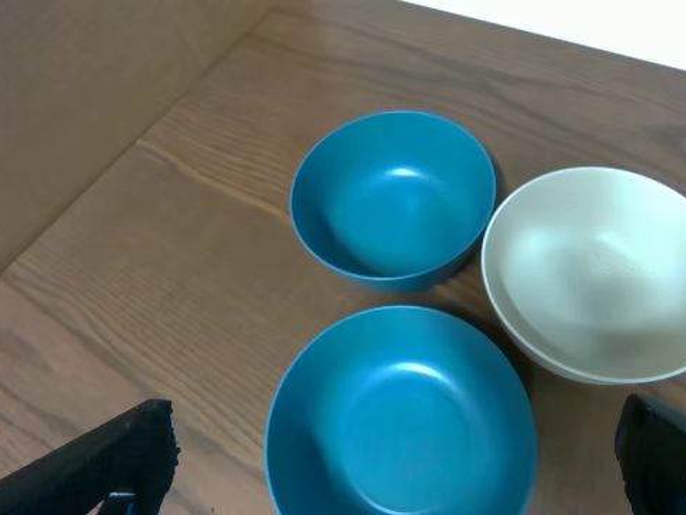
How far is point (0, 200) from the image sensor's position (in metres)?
0.476

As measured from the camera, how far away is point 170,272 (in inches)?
18.06

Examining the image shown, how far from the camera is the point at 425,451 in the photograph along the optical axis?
0.327 metres

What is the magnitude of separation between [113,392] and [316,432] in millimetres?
187

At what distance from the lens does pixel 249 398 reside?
1.248ft

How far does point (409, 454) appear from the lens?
1.079 feet

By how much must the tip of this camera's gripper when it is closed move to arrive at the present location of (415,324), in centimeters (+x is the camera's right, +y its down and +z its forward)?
(4.4, 1.3, 23.3)

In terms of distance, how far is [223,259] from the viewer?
17.88 inches

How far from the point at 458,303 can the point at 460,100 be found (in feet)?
0.788

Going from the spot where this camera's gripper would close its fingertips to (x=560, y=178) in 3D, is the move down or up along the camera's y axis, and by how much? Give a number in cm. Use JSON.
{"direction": "up", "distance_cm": 9.6}

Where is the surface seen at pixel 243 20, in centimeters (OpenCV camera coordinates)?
(-12.9, -31.0, 62.0)

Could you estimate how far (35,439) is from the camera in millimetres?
403

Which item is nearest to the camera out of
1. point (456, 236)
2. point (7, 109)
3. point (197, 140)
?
point (456, 236)

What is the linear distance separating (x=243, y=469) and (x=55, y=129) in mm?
383

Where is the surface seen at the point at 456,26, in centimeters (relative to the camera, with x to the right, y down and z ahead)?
(14.0, -28.3, 55.6)

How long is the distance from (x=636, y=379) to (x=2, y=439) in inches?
19.20

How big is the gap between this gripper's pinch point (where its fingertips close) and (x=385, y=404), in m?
0.267

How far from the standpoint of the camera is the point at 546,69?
493 millimetres

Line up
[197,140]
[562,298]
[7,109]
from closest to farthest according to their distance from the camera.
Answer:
[562,298], [7,109], [197,140]

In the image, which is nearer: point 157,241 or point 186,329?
point 186,329

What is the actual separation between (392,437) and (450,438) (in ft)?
0.140

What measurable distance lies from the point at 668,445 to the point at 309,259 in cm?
37.3

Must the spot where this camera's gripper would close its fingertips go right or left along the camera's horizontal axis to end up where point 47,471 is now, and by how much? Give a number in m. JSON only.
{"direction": "left", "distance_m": 0.049}

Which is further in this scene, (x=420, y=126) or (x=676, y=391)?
(x=420, y=126)

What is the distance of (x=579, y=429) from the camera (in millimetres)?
317

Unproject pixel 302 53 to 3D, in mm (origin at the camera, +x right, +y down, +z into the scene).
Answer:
(-50, -255, 587)

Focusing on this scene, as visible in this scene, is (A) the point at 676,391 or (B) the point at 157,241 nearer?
(A) the point at 676,391
